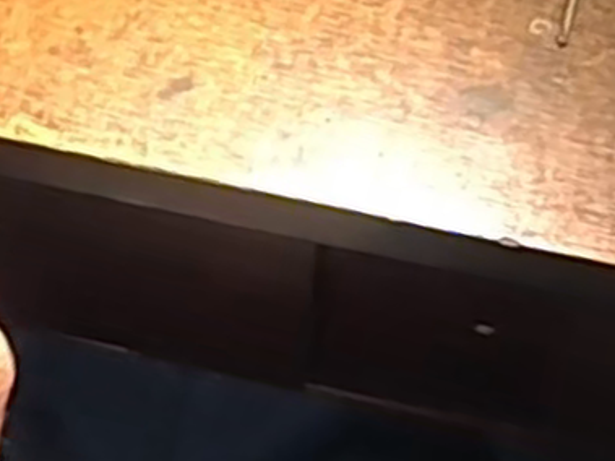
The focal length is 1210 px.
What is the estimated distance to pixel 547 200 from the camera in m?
0.407

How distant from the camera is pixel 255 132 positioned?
0.414 m

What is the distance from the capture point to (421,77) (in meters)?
0.435

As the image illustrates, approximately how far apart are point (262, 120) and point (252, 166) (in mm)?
19

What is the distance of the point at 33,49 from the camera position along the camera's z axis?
0.428m

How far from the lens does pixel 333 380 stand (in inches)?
23.00

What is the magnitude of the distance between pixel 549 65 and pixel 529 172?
5.3cm

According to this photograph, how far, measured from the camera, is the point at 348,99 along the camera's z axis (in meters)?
0.425

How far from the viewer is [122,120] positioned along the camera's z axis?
0.413 metres

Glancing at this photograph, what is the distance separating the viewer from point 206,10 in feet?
1.462

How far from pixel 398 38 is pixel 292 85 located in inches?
1.86

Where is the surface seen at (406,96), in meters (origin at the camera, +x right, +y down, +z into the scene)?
(0.035, -0.048, 0.429)

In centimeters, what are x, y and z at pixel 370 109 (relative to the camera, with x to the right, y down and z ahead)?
(2.2, -4.3, 42.4)

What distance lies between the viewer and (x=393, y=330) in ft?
1.842

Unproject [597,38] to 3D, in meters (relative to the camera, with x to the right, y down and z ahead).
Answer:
(0.111, -0.073, 0.456)

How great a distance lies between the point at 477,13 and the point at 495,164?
0.073 meters
